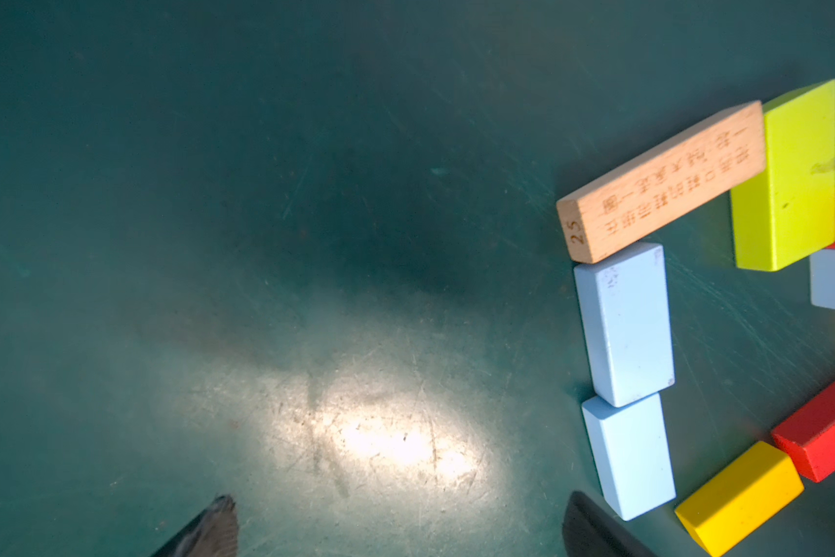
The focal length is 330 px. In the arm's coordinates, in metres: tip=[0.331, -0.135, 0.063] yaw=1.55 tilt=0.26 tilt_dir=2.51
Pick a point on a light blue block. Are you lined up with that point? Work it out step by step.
Light blue block: pixel (622, 285)
Spot straight below the gripper: (386, 396)
Error right in the picture ~ 0.092 m
Error up in the picture ~ 0.045 m
Picture right, in the arm's axes = (cos(yaw), sin(yaw)) = (cos(1.55), sin(1.55)) = (0.021, 1.000)
Picture up, in the arm's axes = (-sin(yaw), cos(yaw)) = (-1.000, 0.021)
Move = error right * picture right + error up * picture up = 0.092 * (0.021, 1.000) + 0.045 * (-1.000, 0.021) = (-0.043, 0.093) m
Target = tip + move = (0.331, -0.135) + (-0.043, 0.093) = (0.288, -0.042) m
Distance to move = sqrt((-0.043)**2 + 0.093**2) = 0.102 m
Lined up (within 0.02 m)? 0.102 >= 0.02, so no
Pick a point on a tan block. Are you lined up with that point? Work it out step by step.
Tan block: pixel (713, 155)
Spot straight below the gripper: (386, 396)
Error right in the picture ~ 0.120 m
Error up in the picture ~ 0.090 m
Picture right, in the arm's axes = (cos(yaw), sin(yaw)) = (cos(1.55), sin(1.55)) = (0.021, 1.000)
Picture up, in the arm's axes = (-sin(yaw), cos(yaw)) = (-1.000, 0.021)
Move = error right * picture right + error up * picture up = 0.120 * (0.021, 1.000) + 0.090 * (-1.000, 0.021) = (-0.087, 0.122) m
Target = tip + move = (0.331, -0.135) + (-0.087, 0.122) = (0.244, -0.013) m
Distance to move = sqrt((-0.087)**2 + 0.122**2) = 0.150 m
Lined up (within 0.02 m)? 0.150 >= 0.02, so no
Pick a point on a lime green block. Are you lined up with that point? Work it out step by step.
Lime green block: pixel (785, 202)
Spot straight below the gripper: (386, 396)
Error right in the picture ~ 0.156 m
Error up in the picture ~ 0.074 m
Picture right, in the arm's axes = (cos(yaw), sin(yaw)) = (cos(1.55), sin(1.55)) = (0.021, 1.000)
Picture up, in the arm's axes = (-sin(yaw), cos(yaw)) = (-1.000, 0.021)
Move = error right * picture right + error up * picture up = 0.156 * (0.021, 1.000) + 0.074 * (-1.000, 0.021) = (-0.071, 0.158) m
Target = tip + move = (0.331, -0.135) + (-0.071, 0.158) = (0.260, 0.023) m
Distance to move = sqrt((-0.071)**2 + 0.158**2) = 0.173 m
Lined up (within 0.02 m)? 0.173 >= 0.02, so no
